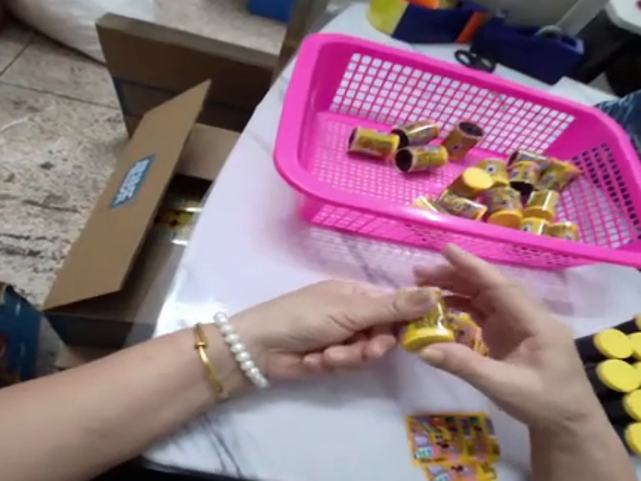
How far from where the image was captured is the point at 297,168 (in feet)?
1.087

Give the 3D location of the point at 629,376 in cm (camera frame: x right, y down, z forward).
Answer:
(24.4, 14.3, 36.4)

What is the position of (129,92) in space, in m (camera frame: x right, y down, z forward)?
(-0.394, -0.404, 1.027)

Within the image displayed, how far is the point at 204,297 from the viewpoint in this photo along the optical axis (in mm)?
357

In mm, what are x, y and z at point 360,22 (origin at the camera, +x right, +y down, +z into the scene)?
(53, -382, 659)

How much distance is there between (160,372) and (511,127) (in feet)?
1.569

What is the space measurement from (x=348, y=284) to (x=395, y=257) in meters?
0.114

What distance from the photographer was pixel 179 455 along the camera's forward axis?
28.3cm

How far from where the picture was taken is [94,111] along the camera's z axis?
1.338 metres

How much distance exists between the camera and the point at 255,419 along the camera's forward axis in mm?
306

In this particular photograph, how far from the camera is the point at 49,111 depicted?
51.54 inches

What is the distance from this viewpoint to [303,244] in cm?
40.2

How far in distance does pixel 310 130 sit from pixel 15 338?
1.997 ft

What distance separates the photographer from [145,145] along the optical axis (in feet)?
2.581

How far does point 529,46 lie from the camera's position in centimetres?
69.3

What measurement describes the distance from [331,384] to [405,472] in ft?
0.297
